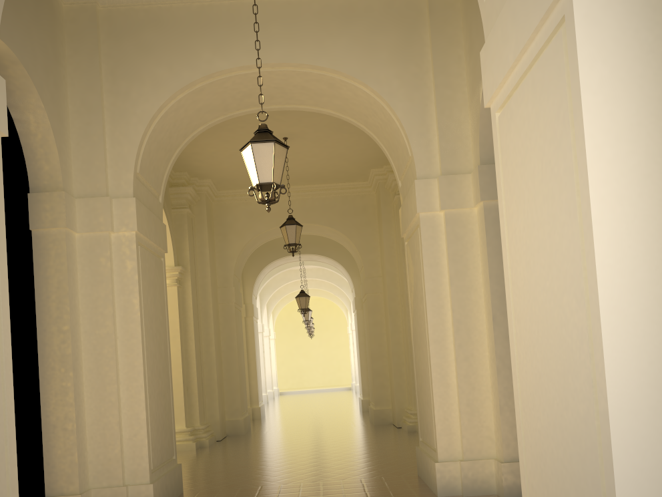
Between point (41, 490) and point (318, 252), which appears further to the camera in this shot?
point (318, 252)

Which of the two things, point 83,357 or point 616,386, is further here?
point 83,357

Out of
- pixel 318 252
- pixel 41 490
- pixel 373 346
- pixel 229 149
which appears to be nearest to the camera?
pixel 41 490

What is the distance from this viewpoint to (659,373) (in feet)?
9.23

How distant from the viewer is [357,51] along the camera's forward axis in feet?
26.3

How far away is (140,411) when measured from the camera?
7047 mm

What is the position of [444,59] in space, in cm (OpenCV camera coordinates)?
(145, -237, 789)

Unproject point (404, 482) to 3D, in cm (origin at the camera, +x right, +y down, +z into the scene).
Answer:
(103, 327, 782)

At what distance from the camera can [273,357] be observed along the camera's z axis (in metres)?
36.3

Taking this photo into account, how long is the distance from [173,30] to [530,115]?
5.67 metres

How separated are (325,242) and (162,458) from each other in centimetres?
1375

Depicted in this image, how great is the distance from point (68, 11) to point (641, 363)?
785cm

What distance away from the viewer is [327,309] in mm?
42487

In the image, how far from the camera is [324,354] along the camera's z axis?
41836mm

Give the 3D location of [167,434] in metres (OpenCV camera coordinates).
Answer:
(-2.30, 2.59, 7.92)

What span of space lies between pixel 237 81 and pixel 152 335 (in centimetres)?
357

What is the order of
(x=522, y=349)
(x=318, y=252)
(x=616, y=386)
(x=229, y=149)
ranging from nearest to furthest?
1. (x=616, y=386)
2. (x=522, y=349)
3. (x=229, y=149)
4. (x=318, y=252)

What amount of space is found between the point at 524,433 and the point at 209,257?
1211 centimetres

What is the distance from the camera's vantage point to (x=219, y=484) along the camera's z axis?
8.58m

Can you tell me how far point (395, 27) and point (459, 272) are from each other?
3.27 meters

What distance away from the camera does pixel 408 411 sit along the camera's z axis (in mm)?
13783

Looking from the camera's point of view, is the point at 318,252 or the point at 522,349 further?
the point at 318,252

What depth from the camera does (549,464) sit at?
3.50 m
